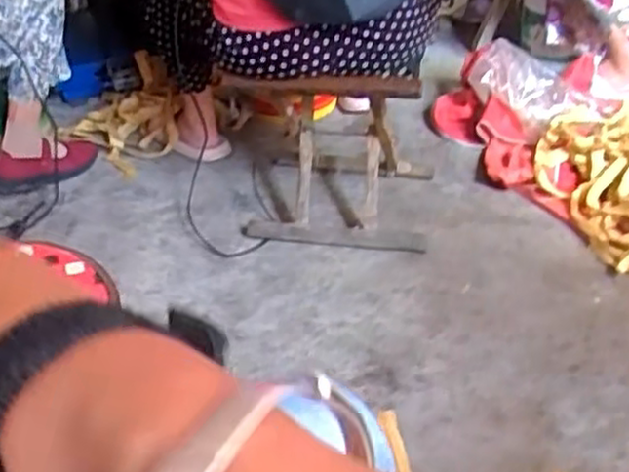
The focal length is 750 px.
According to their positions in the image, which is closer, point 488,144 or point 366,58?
point 366,58

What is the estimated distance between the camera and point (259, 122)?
1637 millimetres

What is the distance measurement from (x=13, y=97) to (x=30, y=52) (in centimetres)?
12.0

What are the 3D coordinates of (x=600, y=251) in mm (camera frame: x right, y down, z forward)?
(489, 25, 1300)

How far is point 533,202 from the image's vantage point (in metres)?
1.466

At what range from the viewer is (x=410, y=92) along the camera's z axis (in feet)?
3.747

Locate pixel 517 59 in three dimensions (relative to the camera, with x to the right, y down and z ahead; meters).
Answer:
(0.468, -0.411, 1.731)

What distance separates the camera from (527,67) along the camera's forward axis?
1.739 m

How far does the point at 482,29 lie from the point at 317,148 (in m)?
0.858

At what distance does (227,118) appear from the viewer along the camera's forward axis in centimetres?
172.3

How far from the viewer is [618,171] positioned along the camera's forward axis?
1455mm

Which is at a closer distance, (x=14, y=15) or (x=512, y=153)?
(x=14, y=15)

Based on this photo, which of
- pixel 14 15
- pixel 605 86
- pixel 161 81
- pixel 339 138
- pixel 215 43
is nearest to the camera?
pixel 215 43

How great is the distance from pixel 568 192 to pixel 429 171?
271mm

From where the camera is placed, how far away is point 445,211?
143.0 cm

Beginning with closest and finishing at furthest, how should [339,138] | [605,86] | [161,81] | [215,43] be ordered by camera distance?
[215,43] → [339,138] → [161,81] → [605,86]

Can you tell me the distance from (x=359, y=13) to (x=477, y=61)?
666 millimetres

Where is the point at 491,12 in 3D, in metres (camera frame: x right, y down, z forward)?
(0.505, -0.643, 2.137)

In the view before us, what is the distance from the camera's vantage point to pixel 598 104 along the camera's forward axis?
1721mm

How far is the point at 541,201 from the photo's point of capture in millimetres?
1455

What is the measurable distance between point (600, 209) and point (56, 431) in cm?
139.1

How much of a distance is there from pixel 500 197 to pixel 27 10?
3.191 ft

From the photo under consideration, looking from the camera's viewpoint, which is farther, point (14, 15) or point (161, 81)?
point (161, 81)
